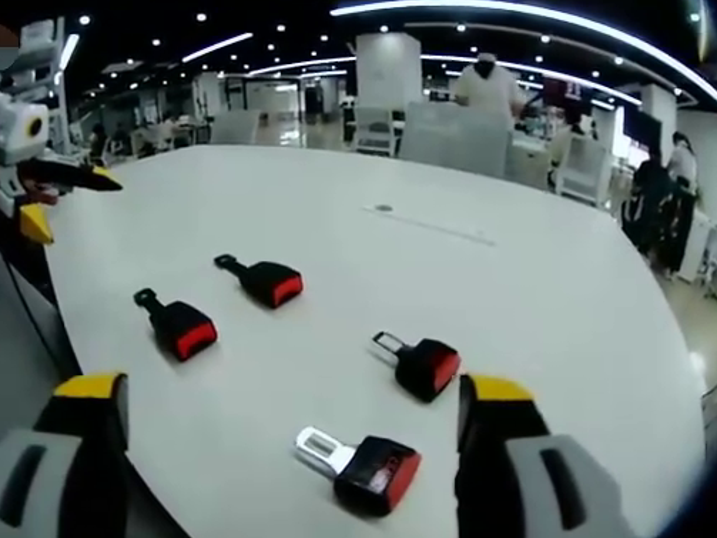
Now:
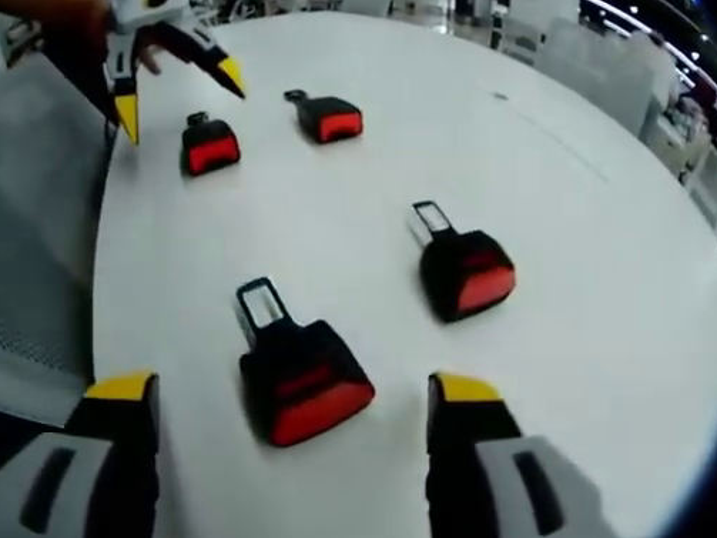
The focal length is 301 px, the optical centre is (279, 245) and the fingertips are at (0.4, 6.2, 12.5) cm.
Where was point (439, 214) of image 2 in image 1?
[392, 339]
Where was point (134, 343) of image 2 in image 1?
[226, 513]
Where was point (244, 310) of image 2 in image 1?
[307, 454]
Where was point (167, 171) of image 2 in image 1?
[148, 358]
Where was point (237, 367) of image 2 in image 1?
[330, 491]
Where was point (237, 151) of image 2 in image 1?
[215, 333]
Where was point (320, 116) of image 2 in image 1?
[271, 287]
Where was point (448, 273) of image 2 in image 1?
[420, 374]
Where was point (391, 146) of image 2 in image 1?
[327, 294]
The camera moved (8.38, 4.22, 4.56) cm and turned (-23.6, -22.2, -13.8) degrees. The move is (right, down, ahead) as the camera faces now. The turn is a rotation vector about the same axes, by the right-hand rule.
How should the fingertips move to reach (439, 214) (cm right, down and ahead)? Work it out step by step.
Same point in image 1: (392, 339)
Lens distortion: too large to triangulate
Estimated depth: about 19.8 cm
Right of the camera: about 11.8 cm
Down from the camera: about -2.2 cm
Offset = (right, down, depth) - fingertips = (11.8, -2.2, 19.8) - (0.4, 6.2, 12.5) = (11.4, -8.4, 7.3) cm
Would the fingertips close on that exact spot? no
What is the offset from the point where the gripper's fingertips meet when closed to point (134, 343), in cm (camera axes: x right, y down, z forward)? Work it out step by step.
Same point in image 1: (226, 513)
Lens distortion: too large to triangulate
Estimated depth: about 15.7 cm
Right of the camera: about -8.6 cm
Down from the camera: about 5.8 cm
Offset = (right, down, depth) - fingertips = (-8.6, 5.8, 15.7) - (0.4, 6.2, 12.5) = (-9.0, -0.4, 3.2) cm
Would the fingertips close on that exact spot? no
